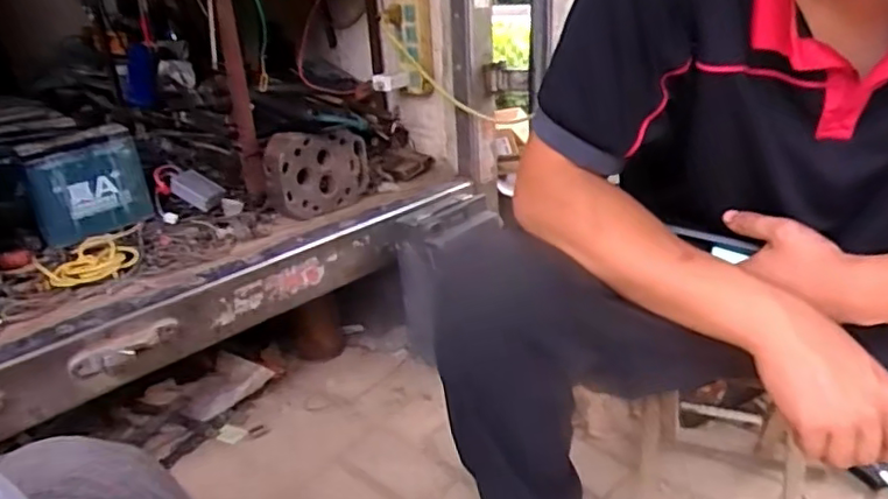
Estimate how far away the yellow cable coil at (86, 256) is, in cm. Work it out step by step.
Opposite edges: (41, 274), (137, 248)
Actual size ≈ 16.3 cm
Size in pixels = √((137 − 41)² + (274 − 248)²) = 99 px
Focal length ≈ 680 px
Depth = focal length × actual size ÷ size in pixels = 680 × 16.3 ÷ 99 = 112.0 cm
